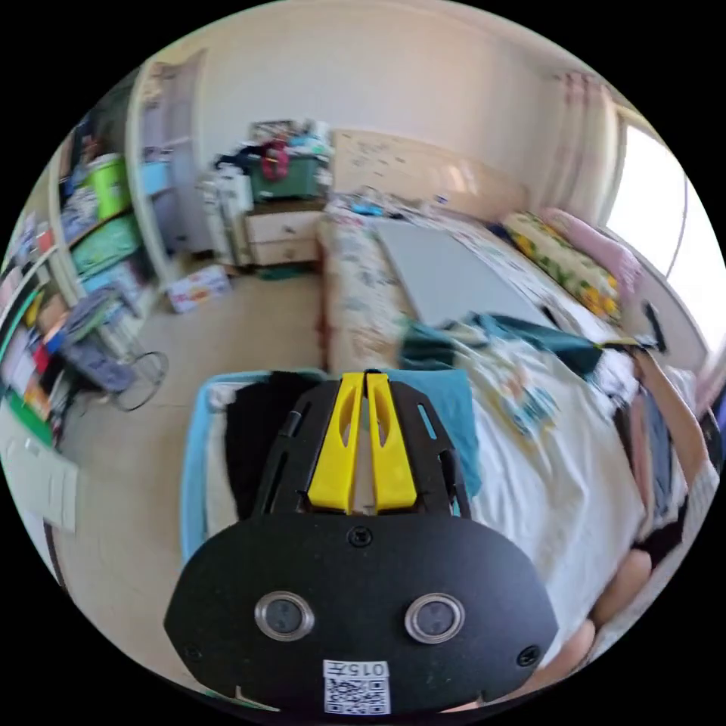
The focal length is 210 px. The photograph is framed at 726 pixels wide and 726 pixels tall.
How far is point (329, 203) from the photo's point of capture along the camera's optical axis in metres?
1.121

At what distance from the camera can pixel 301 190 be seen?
111.0cm

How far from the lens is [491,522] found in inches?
7.24

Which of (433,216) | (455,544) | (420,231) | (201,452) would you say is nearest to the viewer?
(455,544)

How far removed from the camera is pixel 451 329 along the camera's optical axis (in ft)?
1.279

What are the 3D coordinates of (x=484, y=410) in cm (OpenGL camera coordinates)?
(17.8, -6.0, -28.6)

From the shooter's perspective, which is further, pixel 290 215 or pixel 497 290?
pixel 290 215

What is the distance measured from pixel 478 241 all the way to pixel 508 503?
132.5 centimetres

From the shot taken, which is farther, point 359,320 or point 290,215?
point 290,215

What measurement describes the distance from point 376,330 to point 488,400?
0.788ft

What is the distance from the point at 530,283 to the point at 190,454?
135.3 cm

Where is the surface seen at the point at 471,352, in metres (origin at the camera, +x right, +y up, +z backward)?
(0.188, 0.031, -0.349)

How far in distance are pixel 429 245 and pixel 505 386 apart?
2.334ft

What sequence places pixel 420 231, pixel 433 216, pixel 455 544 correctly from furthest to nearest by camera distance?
pixel 433 216 → pixel 420 231 → pixel 455 544

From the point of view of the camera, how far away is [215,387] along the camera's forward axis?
19.43 inches

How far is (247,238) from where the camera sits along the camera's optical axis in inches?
44.60

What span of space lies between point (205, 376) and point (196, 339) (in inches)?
11.96

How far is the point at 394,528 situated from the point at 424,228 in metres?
1.267

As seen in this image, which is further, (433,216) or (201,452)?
(433,216)

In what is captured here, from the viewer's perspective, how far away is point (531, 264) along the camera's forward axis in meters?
0.981

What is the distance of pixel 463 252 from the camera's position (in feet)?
2.556

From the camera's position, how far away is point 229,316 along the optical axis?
1080 millimetres

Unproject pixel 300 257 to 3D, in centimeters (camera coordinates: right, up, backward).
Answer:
(-44.0, 75.6, -126.8)
